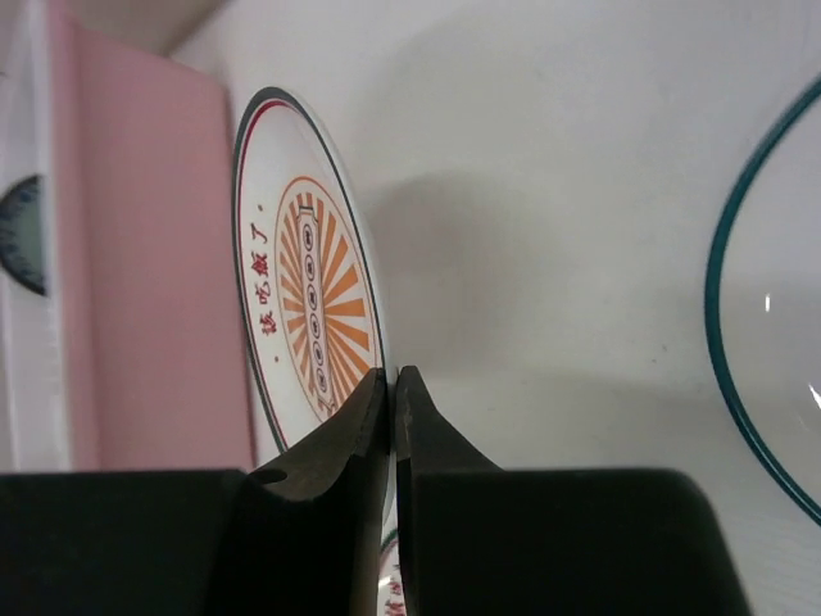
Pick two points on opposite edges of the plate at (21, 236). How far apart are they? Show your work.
Physical span ≈ 11.3 cm
Opposite edges: (17, 183), (23, 286)
Span in pixels = √((23 - 17)² + (286 - 183)²) = 103 px
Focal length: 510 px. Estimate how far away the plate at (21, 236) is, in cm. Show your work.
Distance = focal length × physical span / span in pixels = 510 × 11.3 / 103 = 56.0 cm
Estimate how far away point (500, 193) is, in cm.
25.1
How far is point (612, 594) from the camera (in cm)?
2.9
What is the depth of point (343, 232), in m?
0.180
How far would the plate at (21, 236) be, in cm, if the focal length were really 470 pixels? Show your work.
Distance = focal length × physical span / span in pixels = 470 × 11.3 / 103 = 51.6 cm
